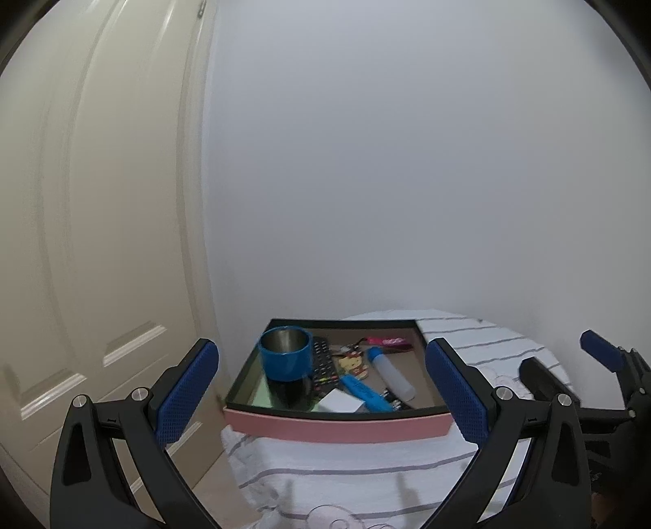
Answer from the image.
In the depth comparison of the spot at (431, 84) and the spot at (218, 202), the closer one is the spot at (431, 84).
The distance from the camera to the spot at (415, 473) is 19.9 centimetres.
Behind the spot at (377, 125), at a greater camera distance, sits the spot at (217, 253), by 26.7 centimetres.
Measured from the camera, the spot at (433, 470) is 19.7 centimetres away.
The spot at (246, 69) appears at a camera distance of 61.5 centimetres.
